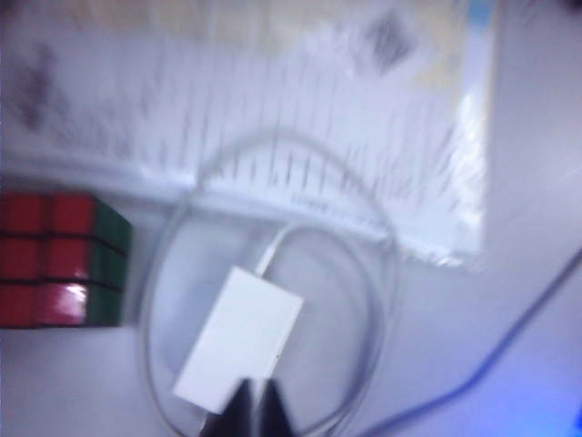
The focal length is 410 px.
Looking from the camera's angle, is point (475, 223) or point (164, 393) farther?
point (475, 223)

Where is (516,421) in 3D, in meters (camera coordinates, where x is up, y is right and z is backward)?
(-0.121, 0.131, -0.248)

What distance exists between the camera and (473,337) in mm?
254

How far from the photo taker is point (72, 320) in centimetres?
17.5

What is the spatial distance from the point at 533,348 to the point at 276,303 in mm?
166

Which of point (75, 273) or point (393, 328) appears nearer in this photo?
point (75, 273)

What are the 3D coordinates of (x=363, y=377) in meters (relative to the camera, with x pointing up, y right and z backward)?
(-0.093, 0.038, -0.243)

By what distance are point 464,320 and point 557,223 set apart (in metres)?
0.091

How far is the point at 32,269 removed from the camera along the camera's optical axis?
0.581 ft

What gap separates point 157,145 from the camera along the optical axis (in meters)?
0.238

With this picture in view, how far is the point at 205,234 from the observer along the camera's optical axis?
0.799 ft

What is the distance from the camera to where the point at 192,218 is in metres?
0.243

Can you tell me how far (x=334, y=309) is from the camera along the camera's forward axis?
24.7 cm

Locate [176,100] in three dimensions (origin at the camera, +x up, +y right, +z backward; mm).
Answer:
(69, -71, -241)

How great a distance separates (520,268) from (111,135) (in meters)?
0.261

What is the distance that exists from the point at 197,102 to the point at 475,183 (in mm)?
177

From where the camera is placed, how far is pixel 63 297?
176 millimetres

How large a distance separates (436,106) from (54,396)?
0.277m

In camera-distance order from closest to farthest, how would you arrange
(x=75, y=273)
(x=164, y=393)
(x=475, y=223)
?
(x=75, y=273) → (x=164, y=393) → (x=475, y=223)

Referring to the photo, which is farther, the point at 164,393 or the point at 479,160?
the point at 479,160

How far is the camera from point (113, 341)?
23.1 centimetres

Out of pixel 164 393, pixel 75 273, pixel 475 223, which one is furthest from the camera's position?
pixel 475 223

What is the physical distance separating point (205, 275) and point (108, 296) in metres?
0.053
